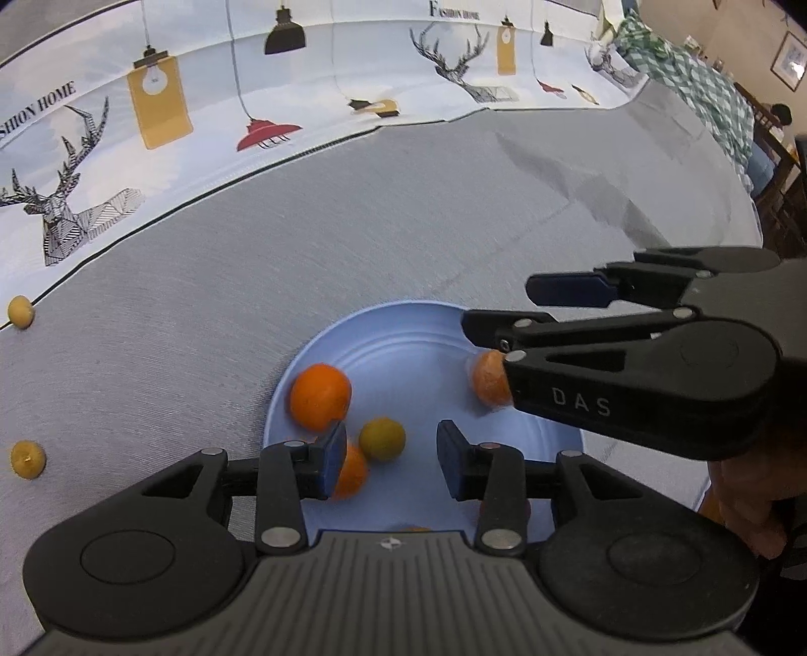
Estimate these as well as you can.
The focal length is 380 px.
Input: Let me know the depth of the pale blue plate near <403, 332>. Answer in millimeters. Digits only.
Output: 255
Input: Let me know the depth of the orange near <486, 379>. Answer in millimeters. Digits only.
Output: 228
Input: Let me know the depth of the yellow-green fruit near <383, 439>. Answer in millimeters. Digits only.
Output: 208
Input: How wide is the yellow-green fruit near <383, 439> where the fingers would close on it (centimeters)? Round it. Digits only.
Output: 3
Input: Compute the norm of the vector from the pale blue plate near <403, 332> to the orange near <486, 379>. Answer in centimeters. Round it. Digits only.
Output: 6
